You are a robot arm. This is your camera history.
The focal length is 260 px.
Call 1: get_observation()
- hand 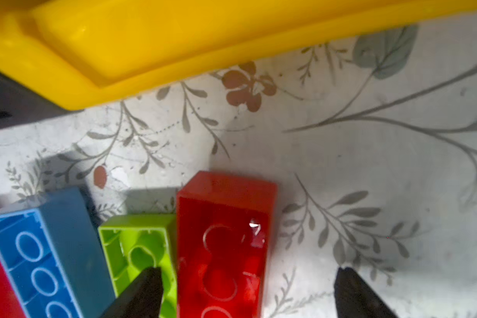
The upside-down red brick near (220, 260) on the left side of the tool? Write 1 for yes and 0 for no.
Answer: 1
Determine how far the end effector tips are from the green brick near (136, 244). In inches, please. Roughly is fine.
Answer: Approx. 2 inches
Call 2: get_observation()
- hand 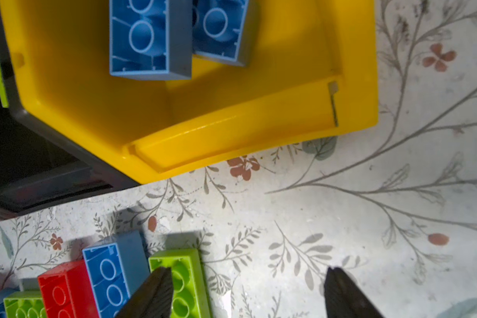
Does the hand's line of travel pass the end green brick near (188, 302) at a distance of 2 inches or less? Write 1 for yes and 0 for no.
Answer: 0
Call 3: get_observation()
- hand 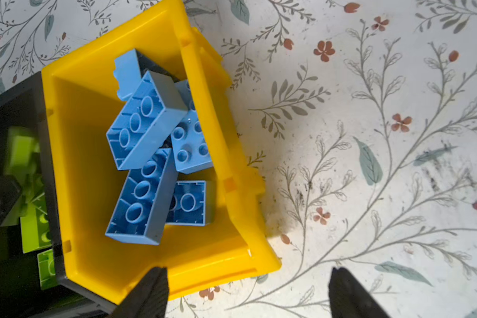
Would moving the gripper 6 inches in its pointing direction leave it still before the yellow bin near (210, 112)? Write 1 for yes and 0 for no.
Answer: 0
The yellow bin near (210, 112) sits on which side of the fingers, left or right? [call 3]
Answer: Left
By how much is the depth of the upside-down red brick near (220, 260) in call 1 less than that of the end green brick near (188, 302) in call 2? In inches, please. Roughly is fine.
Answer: 3 inches
